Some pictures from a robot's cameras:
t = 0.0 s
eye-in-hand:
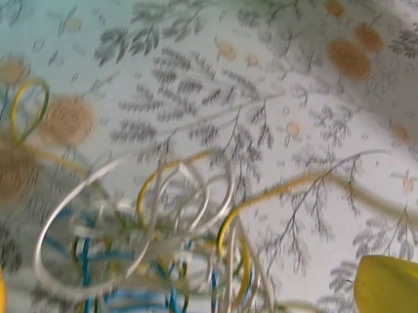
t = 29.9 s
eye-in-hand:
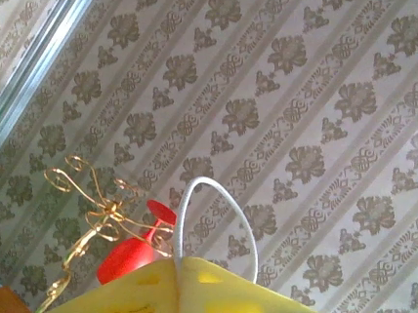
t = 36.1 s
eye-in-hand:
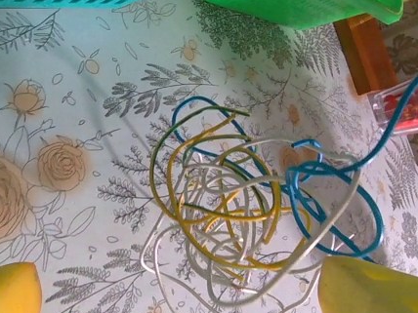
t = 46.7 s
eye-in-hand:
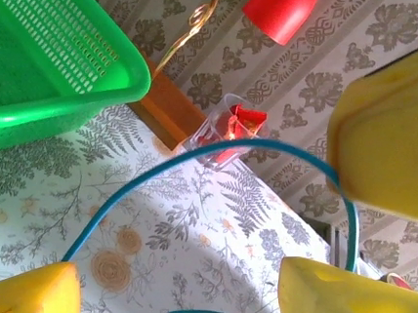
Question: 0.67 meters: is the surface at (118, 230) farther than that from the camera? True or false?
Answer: False

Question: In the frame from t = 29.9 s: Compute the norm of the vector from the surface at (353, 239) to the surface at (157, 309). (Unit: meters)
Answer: 0.677 meters

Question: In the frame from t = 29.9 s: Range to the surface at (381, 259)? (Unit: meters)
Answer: 0.681 meters

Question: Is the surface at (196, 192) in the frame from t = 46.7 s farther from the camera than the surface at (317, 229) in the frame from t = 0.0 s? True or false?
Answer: True

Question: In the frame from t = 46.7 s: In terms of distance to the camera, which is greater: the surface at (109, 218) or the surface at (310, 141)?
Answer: The surface at (310, 141)

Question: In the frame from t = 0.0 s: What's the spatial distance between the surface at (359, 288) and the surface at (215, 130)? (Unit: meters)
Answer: 0.135 meters

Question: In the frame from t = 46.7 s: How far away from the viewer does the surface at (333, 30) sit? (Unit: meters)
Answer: 0.586 meters

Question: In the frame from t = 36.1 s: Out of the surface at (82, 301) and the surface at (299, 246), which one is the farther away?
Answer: The surface at (299, 246)

